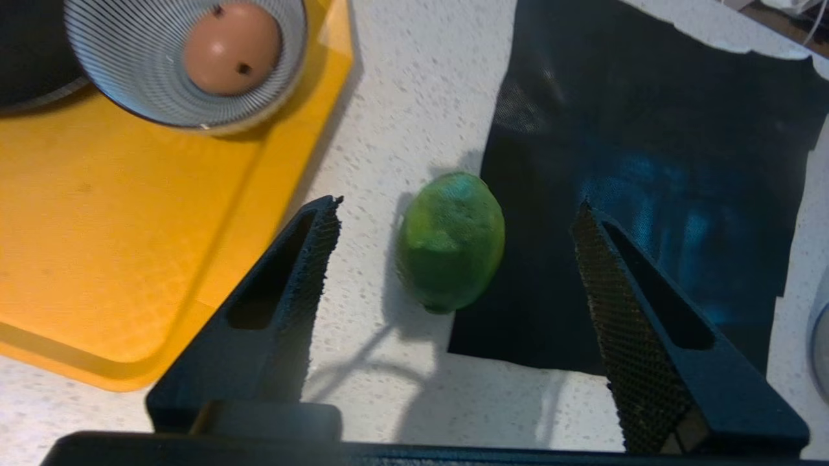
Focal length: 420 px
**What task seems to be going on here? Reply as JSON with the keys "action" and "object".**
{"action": "reaching to grasp", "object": "green lime-like fruit"}

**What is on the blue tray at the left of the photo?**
The tray at the left is yellow, not blue, and a ribbed bowl with a round brownish item in it sits at its top edge.

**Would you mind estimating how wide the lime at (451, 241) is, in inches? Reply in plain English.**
Edge to edge, the lime at (451, 241) spans 2.7 in.

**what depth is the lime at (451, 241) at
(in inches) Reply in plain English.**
Seen from the camera, the lime at (451, 241) lies at a depth of 8.2 in.

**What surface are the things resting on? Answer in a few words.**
A white speckled countertop

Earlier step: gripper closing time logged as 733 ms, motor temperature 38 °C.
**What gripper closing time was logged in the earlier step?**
The logged gripper closing time was 733 ms.

